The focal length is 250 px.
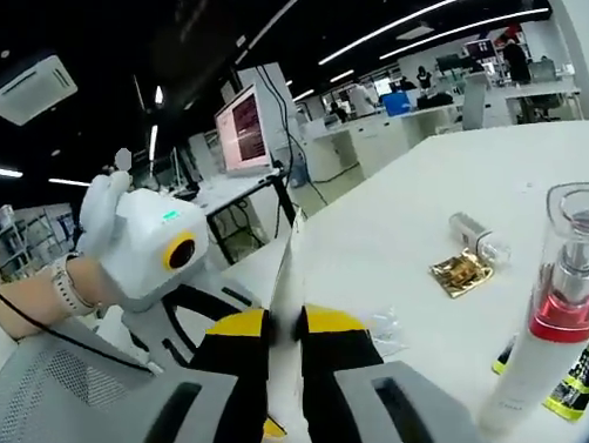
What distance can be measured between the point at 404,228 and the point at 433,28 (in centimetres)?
545.2

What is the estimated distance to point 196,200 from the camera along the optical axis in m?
0.711

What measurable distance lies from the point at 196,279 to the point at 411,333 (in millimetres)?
207

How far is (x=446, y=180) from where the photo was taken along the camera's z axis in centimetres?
49.2

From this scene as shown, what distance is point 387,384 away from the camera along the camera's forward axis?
0.178ft

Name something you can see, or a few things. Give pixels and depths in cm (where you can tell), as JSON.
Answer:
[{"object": "crinkled gold foil packet", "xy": [461, 272], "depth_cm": 24.7}, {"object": "glossy clear-capped bottle", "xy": [554, 303]}]

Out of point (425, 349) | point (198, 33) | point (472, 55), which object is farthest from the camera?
point (472, 55)

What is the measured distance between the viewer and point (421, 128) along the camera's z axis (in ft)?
7.464

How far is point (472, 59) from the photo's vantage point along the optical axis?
282.8 cm

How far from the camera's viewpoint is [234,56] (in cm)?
44.9

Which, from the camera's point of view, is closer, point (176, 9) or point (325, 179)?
point (176, 9)

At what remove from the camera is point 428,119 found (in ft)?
7.261

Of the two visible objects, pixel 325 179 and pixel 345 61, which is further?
pixel 345 61

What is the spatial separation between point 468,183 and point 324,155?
322.8 cm

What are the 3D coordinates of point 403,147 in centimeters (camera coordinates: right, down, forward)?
(112.7, -73.9, 230.4)

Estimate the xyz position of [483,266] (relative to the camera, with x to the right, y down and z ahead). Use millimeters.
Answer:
(228, 60, 232)

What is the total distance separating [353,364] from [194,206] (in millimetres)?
126

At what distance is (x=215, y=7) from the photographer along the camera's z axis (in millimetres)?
391
